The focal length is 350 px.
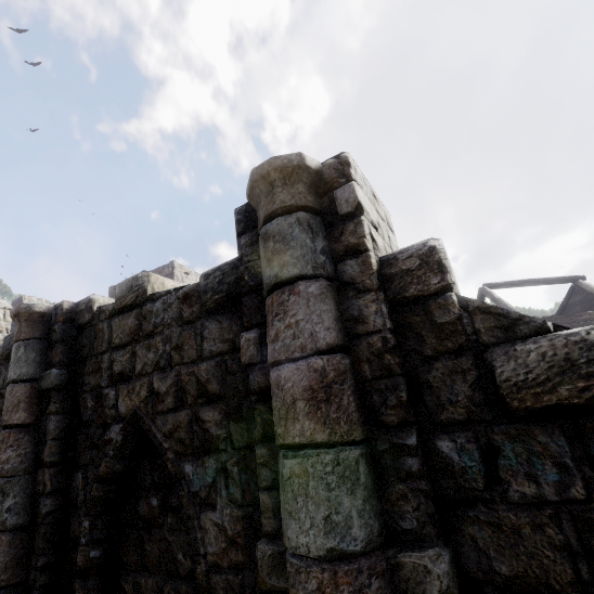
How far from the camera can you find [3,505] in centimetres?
414

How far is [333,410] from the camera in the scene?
2.33m

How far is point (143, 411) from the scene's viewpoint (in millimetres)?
3962

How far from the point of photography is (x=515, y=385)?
2.25 meters

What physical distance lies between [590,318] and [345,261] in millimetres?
17966

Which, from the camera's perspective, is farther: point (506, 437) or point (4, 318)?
point (4, 318)

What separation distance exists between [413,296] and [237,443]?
207cm

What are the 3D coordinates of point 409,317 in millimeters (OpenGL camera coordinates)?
(863, -156, -2729)

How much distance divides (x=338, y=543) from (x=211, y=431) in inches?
68.6

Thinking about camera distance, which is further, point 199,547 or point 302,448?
point 199,547

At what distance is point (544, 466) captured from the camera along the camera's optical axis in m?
2.12

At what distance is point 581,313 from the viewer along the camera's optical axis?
626 inches

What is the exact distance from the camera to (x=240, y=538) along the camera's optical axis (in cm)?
296

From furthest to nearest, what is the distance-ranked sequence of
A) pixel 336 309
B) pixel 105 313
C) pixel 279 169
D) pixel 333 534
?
1. pixel 105 313
2. pixel 279 169
3. pixel 336 309
4. pixel 333 534

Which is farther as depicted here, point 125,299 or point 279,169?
point 125,299

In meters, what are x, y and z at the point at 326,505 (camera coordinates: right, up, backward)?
(0.18, -1.29, -2.12)

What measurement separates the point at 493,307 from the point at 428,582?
5.75 ft

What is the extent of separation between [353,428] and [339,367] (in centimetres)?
41

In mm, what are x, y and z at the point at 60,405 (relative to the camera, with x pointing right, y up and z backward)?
(-3296, -1510, -4620)

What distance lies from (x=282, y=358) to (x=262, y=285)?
0.79 meters

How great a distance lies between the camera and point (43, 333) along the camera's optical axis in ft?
16.6

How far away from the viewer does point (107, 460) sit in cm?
406

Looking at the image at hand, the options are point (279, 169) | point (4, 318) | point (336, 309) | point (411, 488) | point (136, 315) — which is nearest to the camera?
point (411, 488)
